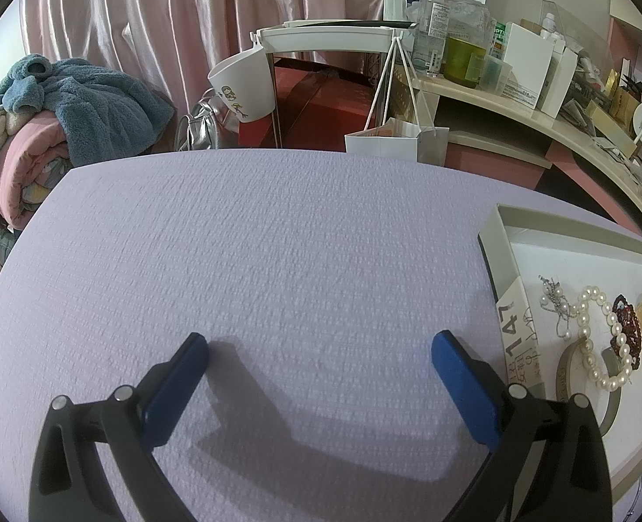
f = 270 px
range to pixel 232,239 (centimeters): 15.1
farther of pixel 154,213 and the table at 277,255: pixel 154,213
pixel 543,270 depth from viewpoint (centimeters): 13.3
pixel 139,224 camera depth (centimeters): 16.1
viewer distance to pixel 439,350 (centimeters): 10.3
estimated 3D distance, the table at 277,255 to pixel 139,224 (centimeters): 11.1
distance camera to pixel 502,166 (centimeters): 48.1
